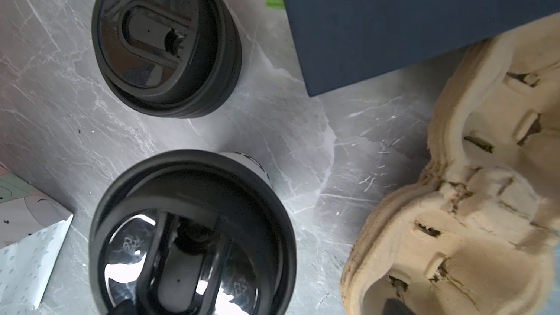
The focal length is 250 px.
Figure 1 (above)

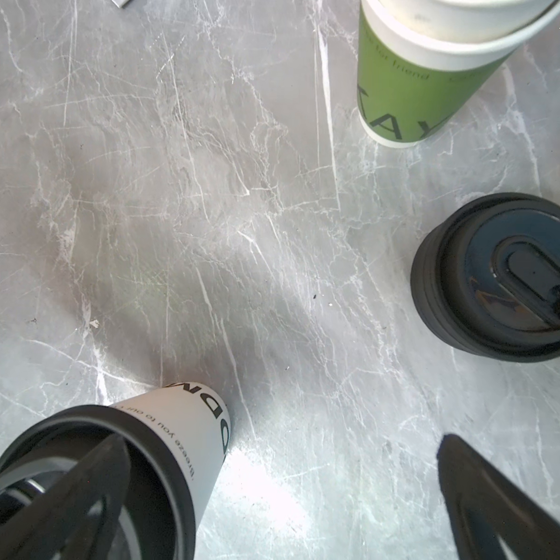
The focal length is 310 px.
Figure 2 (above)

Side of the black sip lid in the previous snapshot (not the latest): left.
